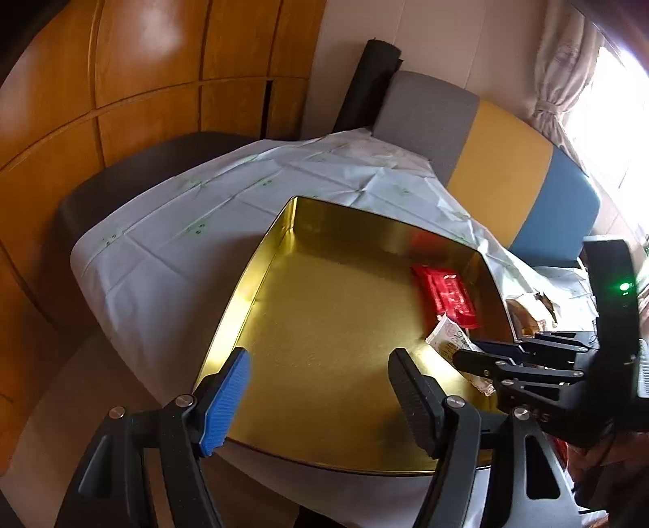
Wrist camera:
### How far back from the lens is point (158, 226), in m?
Looks like 0.30 m.

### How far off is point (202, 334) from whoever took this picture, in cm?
22 cm or so.

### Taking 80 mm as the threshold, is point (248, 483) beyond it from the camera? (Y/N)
Y

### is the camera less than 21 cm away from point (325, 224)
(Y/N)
N

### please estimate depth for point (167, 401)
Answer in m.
Depth: 0.17 m.

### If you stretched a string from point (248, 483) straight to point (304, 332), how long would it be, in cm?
Looks like 15 cm.

